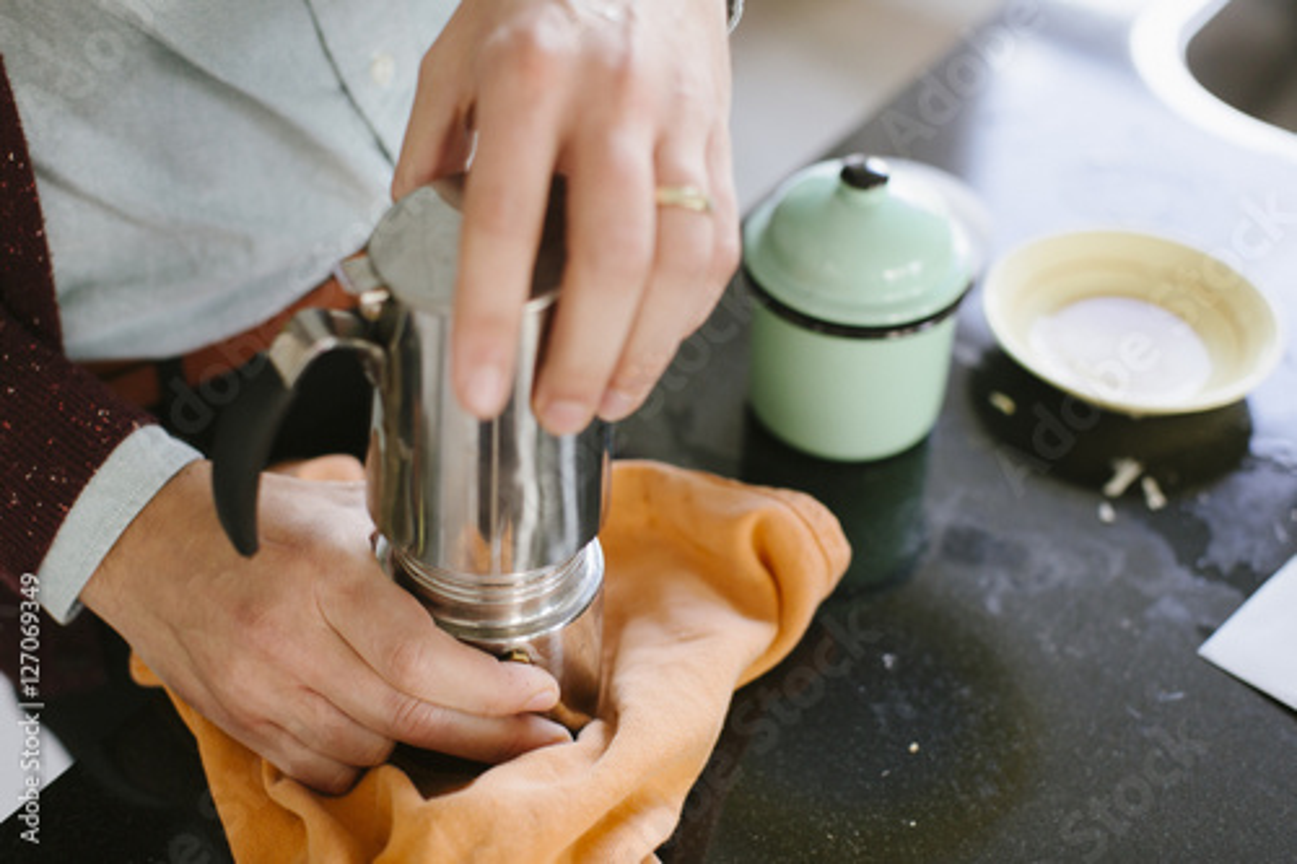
| the enamel pot lid breadth | 10 centimetres |
| the mint green enamel pot at (852, 310) max extent | 14 centimetres |
| grip width for the mint green enamel pot at (852, 310) | 9 centimetres |
| the white ceramic bowl max extent | 16 centimetres |
| the shirt cuff depth (from camera) | 83 centimetres |
